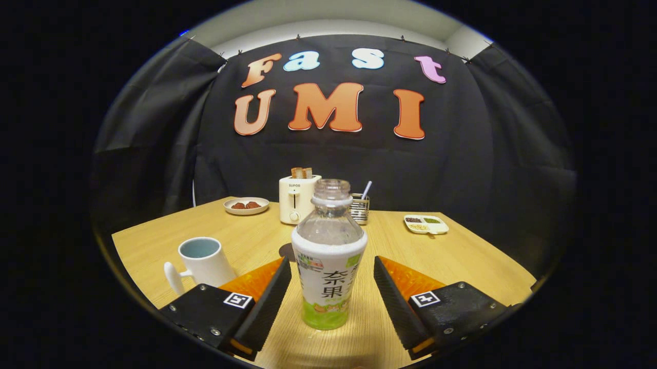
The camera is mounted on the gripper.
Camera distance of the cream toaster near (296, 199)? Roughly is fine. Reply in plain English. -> That's 18 in.
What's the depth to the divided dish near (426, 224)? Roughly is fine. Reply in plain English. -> About 19 in.
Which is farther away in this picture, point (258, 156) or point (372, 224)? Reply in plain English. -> The more distant is point (258, 156).
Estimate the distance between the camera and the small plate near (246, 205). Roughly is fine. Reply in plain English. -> Looks like 24 in.
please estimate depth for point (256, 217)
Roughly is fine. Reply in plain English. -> I'd say 20 in.
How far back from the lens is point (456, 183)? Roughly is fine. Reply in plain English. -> I'd estimate 25 in.
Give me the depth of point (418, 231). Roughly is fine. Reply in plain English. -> Depth: 17 in.
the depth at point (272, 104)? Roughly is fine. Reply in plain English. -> 28 in.
